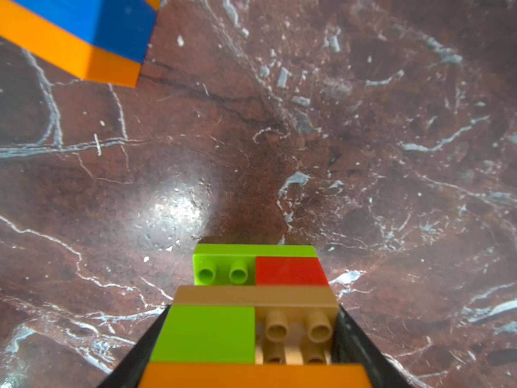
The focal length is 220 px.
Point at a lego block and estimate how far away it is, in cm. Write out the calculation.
Position in the image: (204, 333)
Edges: (160, 332), (254, 334)
Size in the image = √((254 - 160)² + (334 - 332)²) = 94 px
True size ≈ 3.1 cm
Distance from the camera = focal length · true size / size in the image = 220 · 3.1 / 94 = 7.3 cm
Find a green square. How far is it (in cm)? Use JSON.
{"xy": [223, 263], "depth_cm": 11.0}
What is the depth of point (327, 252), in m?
0.120
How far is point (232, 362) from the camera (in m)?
0.063
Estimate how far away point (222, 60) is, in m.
0.091
